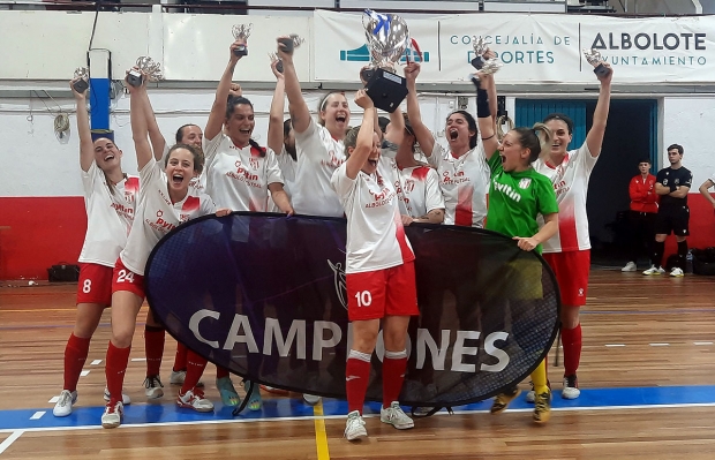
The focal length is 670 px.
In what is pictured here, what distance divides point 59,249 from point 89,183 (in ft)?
24.3

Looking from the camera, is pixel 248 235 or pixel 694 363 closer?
pixel 248 235

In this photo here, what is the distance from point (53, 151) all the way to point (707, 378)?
32.6ft

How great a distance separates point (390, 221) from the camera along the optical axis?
11.8ft

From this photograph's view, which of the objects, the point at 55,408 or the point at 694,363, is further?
the point at 694,363

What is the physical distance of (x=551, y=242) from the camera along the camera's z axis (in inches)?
164

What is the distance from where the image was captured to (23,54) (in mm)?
10609

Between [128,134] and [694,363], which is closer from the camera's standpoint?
[694,363]

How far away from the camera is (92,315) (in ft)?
13.0

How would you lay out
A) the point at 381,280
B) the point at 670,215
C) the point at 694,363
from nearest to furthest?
the point at 381,280
the point at 694,363
the point at 670,215

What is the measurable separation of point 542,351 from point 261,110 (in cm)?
833

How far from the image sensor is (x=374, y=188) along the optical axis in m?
3.57

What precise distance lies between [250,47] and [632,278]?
280 inches

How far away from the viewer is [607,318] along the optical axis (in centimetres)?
713

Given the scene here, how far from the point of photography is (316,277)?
3.96m

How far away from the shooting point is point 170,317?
397cm

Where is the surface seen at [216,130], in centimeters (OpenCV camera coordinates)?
(-87, -61, 414)

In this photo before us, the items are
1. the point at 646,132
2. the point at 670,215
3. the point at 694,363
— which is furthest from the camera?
the point at 646,132

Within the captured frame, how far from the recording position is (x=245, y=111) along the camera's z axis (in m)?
4.26

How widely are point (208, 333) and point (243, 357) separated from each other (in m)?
0.26

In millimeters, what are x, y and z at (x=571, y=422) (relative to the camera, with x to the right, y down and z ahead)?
(1210, 1089, 3787)

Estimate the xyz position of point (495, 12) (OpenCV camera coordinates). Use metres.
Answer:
(2.37, -3.74, 11.50)

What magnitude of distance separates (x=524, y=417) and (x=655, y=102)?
381 inches
